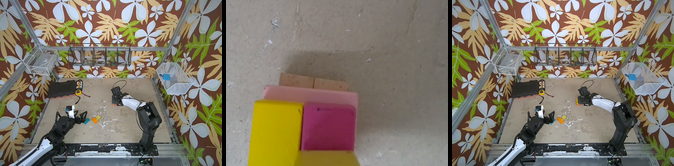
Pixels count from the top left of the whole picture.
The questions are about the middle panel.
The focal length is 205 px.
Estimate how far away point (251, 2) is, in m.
0.165
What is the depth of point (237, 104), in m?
0.161
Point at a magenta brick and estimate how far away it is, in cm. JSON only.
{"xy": [327, 127], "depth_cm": 11.3}
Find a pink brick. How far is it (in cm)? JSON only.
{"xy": [312, 95], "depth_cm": 12.4}
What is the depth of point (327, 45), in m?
0.159
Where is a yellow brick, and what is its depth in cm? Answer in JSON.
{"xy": [274, 137], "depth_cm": 11.5}
